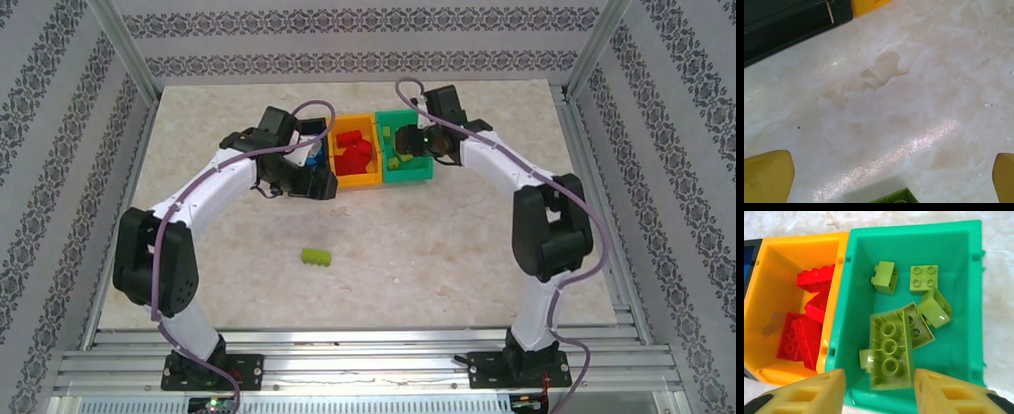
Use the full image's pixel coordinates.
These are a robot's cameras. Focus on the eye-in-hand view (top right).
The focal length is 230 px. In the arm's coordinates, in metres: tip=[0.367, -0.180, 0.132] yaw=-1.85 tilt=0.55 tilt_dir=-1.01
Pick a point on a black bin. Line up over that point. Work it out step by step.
Black bin: at (777, 24)
Spot straight below the gripper: (841, 111)
Error right in the image ≈ -0.047 m
Error up in the image ≈ 0.065 m
Image right, in the arm's axes = (cos(yaw), sin(yaw)) = (cos(-1.85), sin(-1.85)) = (-0.276, -0.961)
Image up, in the arm's axes = (-sin(yaw), cos(yaw)) = (0.961, -0.276)
Move = error right * image right + error up * image up = -0.047 * (-0.276, -0.961) + 0.065 * (0.961, -0.276) = (0.075, 0.027) m
New position = tip + move = (0.367, -0.180) + (0.075, 0.027) = (0.442, -0.153) m
Length of the move = sqrt(0.075^2 + 0.027^2) = 0.080 m
Lined up already (within 0.02 m)? 0.080 >= 0.02, so no
